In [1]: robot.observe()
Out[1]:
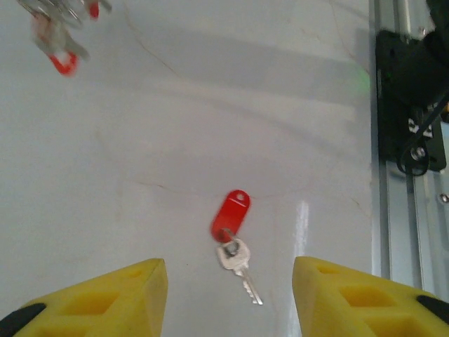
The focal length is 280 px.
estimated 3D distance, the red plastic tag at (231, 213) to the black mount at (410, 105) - 23.8 cm.
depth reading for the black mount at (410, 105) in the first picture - 30.3 cm.
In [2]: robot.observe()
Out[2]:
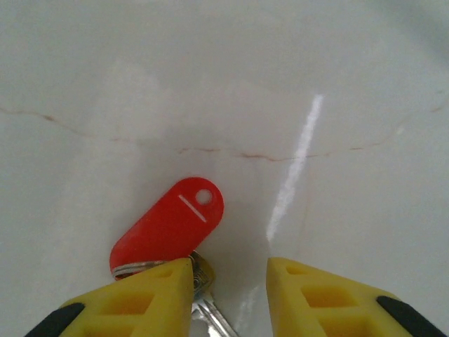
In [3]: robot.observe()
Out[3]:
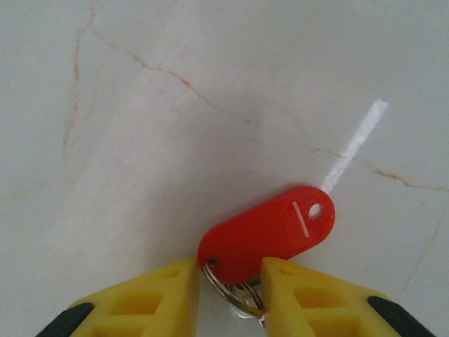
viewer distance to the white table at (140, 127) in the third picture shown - 8.9 cm.
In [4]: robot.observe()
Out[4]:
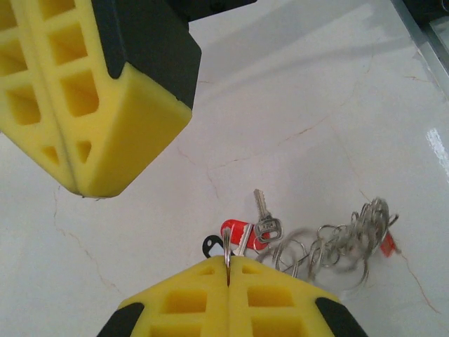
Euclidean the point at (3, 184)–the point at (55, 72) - 53.6 cm.
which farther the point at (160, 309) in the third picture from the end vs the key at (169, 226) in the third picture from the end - The key at (169, 226) in the third picture from the end.
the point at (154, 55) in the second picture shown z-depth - 10.1 cm.
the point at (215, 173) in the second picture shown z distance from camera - 10.7 cm.
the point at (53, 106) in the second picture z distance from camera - 9.6 cm.
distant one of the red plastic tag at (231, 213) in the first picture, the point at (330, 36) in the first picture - The point at (330, 36) in the first picture.
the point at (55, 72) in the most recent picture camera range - 6.9 cm.
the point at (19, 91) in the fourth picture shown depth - 7.6 cm.
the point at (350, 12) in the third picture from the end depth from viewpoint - 11.3 cm.
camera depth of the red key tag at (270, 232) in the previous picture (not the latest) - 9.0 cm.
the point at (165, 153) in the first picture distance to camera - 25.0 cm.
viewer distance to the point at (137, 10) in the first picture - 31.8 cm.
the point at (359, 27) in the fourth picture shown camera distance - 29.6 cm.
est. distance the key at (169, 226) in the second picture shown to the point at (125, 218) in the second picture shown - 1.7 cm.
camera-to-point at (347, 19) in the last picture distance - 30.8 cm.
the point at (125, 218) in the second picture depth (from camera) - 10.2 cm.
